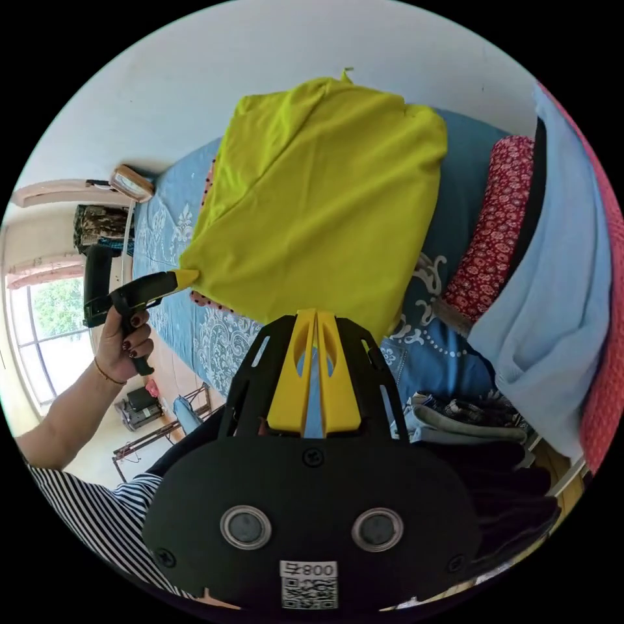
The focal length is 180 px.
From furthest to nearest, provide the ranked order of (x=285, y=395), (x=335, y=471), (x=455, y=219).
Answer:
1. (x=455, y=219)
2. (x=285, y=395)
3. (x=335, y=471)

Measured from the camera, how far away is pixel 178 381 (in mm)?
2146

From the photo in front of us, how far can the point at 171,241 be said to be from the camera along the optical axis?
0.665 m

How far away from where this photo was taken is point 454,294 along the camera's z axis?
213 millimetres

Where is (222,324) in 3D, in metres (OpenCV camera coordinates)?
(-0.304, 0.024, 0.557)

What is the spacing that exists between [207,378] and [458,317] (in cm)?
82.3

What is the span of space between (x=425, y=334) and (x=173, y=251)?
0.990m

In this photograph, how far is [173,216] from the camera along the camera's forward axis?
641 mm

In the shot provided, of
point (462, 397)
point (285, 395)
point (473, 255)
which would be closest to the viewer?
point (285, 395)

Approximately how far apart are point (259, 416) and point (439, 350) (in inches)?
13.44

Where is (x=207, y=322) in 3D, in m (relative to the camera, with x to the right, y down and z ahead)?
(-0.387, 0.020, 0.594)

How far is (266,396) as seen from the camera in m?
0.067

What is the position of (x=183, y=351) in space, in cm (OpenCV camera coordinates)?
(-61.2, 16.2, 71.4)

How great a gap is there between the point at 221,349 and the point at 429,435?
2.028ft

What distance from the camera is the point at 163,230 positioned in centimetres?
70.2

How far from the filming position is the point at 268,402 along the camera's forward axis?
6.5 centimetres

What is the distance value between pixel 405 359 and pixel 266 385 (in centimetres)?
31.8

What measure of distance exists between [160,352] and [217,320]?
9.264 ft

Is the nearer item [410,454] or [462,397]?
[410,454]

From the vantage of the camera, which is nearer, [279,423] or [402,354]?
[279,423]

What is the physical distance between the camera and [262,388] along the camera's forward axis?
70 millimetres

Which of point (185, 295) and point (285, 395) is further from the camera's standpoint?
point (185, 295)

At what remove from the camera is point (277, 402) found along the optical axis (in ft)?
0.215
